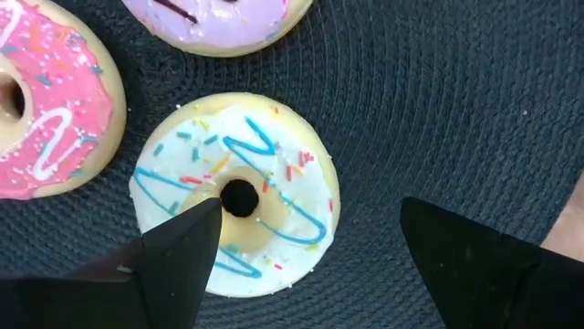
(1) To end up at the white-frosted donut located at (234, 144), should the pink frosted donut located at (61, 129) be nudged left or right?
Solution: right
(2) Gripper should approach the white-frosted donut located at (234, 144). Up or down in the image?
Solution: up
